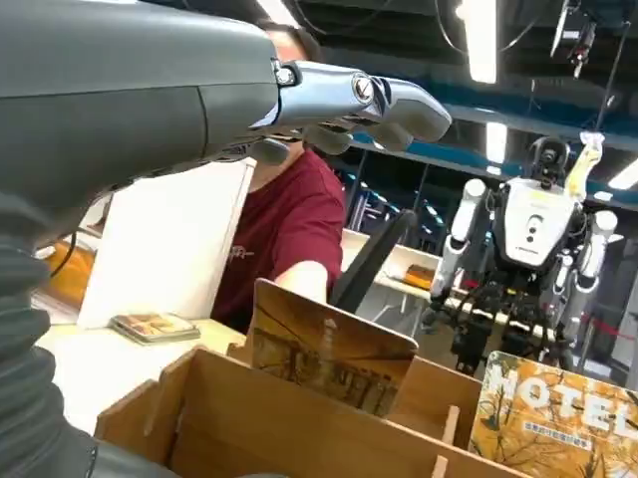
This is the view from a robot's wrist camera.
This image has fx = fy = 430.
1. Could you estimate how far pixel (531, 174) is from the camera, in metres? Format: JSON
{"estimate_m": 1.95}
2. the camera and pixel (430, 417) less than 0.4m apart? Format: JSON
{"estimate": true}
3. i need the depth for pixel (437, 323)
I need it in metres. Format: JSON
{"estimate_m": 1.97}
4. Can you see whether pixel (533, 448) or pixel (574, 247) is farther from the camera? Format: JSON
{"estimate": "pixel (574, 247)"}
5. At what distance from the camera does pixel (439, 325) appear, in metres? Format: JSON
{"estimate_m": 1.98}
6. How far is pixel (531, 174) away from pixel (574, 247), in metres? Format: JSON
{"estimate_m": 0.42}
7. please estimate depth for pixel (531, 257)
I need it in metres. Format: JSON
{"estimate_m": 1.79}
